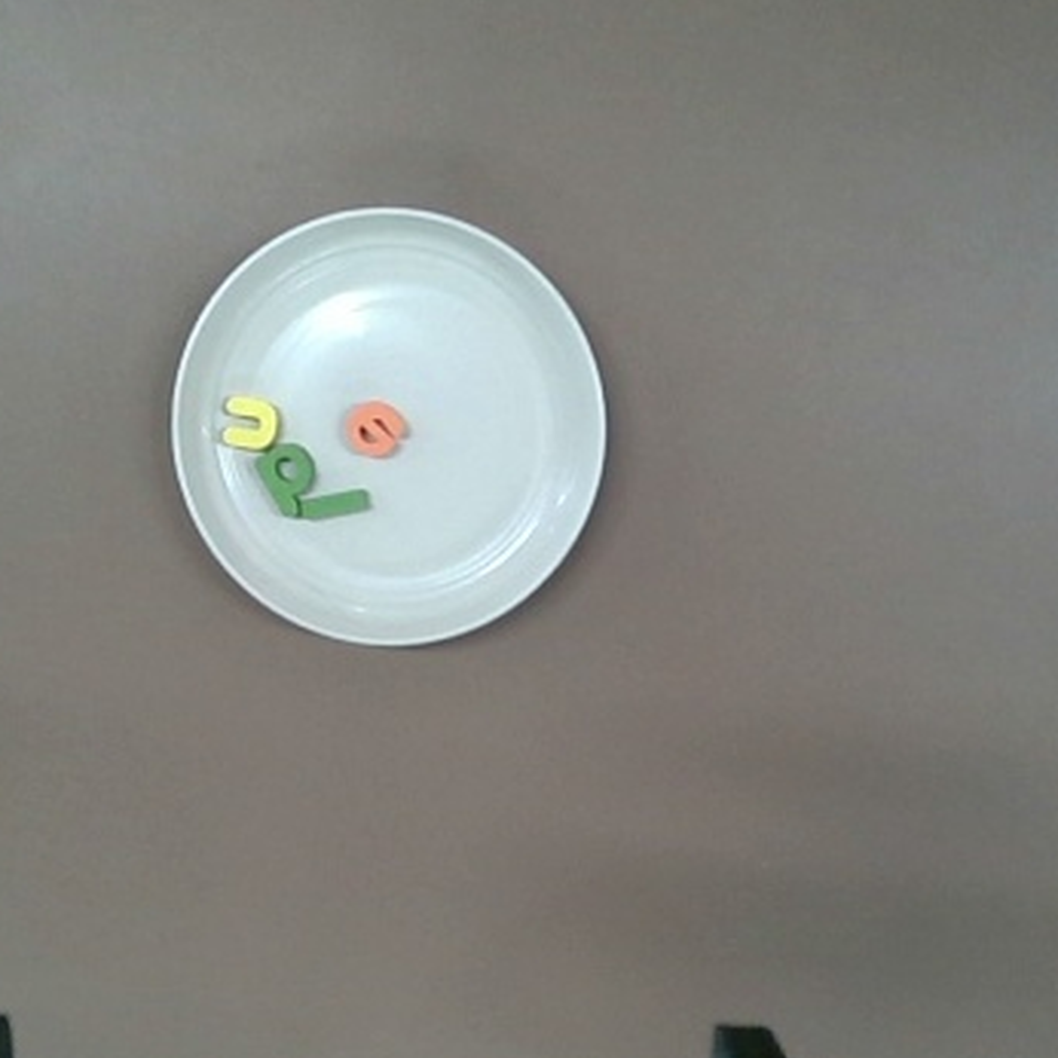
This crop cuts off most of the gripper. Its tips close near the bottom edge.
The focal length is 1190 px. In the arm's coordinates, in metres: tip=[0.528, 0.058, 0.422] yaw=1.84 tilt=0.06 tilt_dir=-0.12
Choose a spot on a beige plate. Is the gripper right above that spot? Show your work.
Beige plate: pixel (478, 310)
Spot straight below the gripper: (440, 595)
Error right in the picture ≈ 0.019 m
Error up in the picture ≈ 0.134 m
Picture right, in the arm's axes = (cos(yaw), sin(yaw)) = (cos(1.84), sin(1.84)) = (-0.266, 0.964)
Picture up, in the arm's axes = (-sin(yaw), cos(yaw)) = (-0.964, -0.266)
Move = error right × picture right + error up × picture up = 0.019 × (-0.266, 0.964) + 0.134 × (-0.964, -0.266) = (-0.134, -0.017) m
Goal = tip + move = (0.528, 0.058) + (-0.134, -0.017) = (0.394, 0.041) m
Length of the move = √((-0.134)² + (-0.017)²) = 0.135 m
Lined up (within 0.02 m)? 0.135 ≥ 0.02, so no
